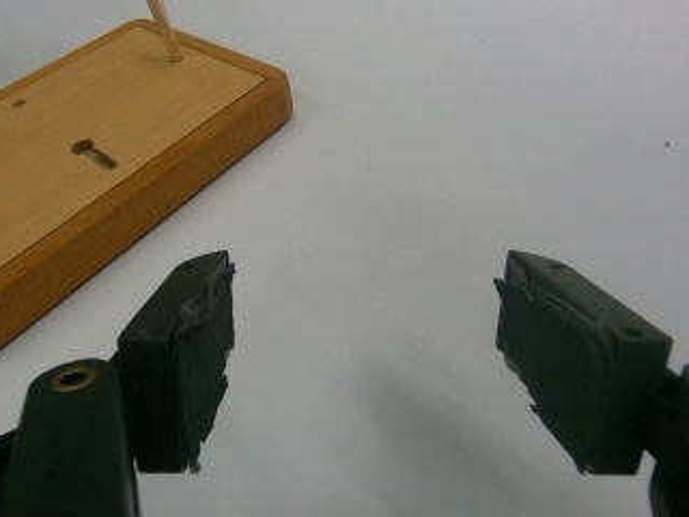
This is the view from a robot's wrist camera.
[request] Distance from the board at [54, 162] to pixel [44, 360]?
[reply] about 8.1 centimetres
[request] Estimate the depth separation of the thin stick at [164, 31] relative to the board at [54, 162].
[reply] about 3.4 centimetres
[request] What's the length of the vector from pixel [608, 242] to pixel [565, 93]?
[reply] about 8.9 centimetres
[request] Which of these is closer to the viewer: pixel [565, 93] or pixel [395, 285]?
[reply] pixel [395, 285]
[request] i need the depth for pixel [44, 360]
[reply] about 15.5 centimetres
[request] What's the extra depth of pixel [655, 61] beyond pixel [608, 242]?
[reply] about 6.3 centimetres
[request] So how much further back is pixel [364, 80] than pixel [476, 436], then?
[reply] about 10.8 centimetres
